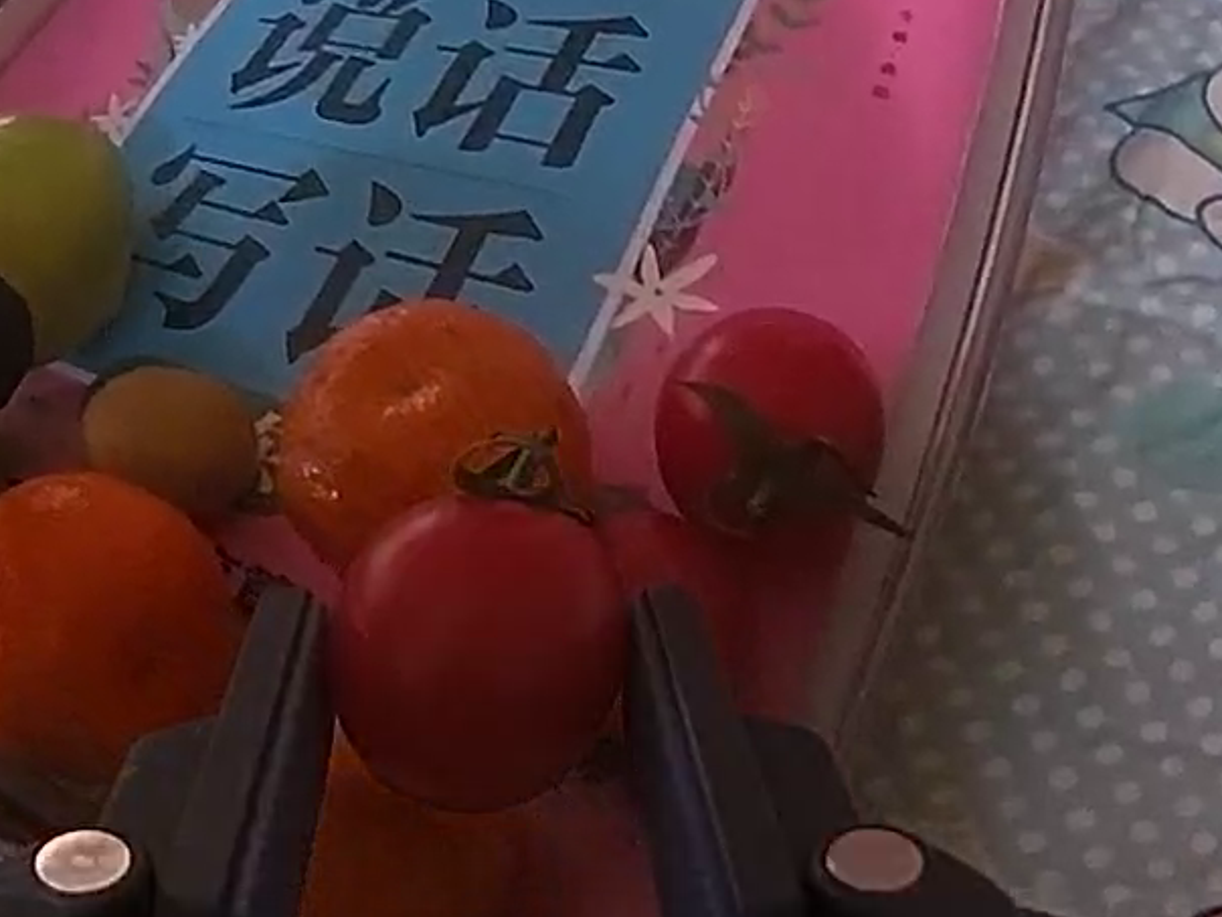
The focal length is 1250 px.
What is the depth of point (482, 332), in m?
0.160
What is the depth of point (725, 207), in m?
0.199
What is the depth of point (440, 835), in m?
0.127
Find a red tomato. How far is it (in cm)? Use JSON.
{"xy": [480, 638], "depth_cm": 10.7}
